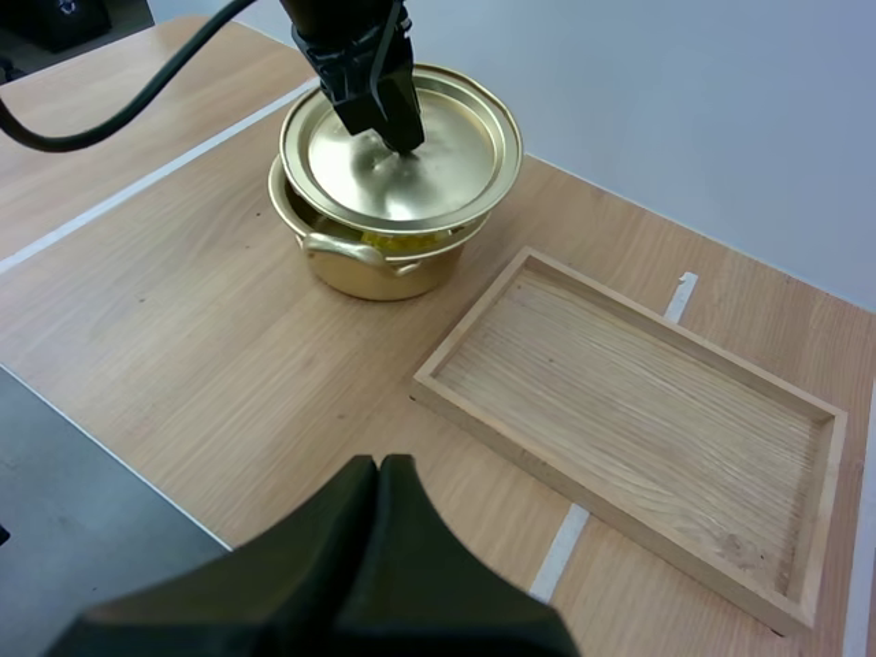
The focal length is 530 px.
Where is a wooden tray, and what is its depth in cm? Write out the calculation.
Pixel: (701, 455)
Opposite edges: (474, 308), (827, 533)
Apparent size = sqrt((827 - 474)^2 + (533 - 308)^2) = 419 px
Real size ≈ 25.8 cm
Depth = focal length * real size / apparent size = 530 * 25.8 / 419 = 32.6 cm
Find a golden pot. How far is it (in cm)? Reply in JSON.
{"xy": [381, 219], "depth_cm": 33.9}
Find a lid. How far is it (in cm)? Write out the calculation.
Pixel: (435, 188)
Opposite edges: (290, 181), (516, 126)
Apparent size = sqrt((516 - 290)^2 + (181 - 126)^2) = 233 px
Real size ≈ 16.6 cm
Depth = focal length * real size / apparent size = 530 * 16.6 / 233 = 37.8 cm
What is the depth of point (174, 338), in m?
0.37
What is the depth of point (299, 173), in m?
0.35
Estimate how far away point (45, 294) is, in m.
0.38
